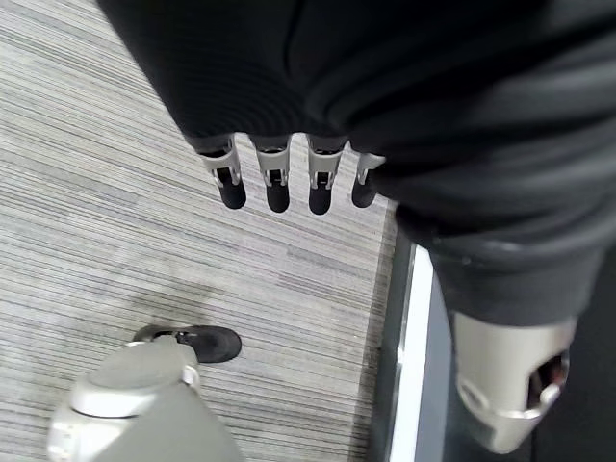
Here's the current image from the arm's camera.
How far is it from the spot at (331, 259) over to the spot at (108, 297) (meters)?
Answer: 0.433 meters
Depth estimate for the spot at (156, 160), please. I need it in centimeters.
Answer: 59.5 centimeters
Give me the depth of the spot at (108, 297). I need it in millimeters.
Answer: 523 millimeters
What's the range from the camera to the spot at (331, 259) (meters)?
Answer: 0.683 meters
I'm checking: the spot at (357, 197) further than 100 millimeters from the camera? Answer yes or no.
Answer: yes
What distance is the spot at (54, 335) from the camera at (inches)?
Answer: 19.2 inches
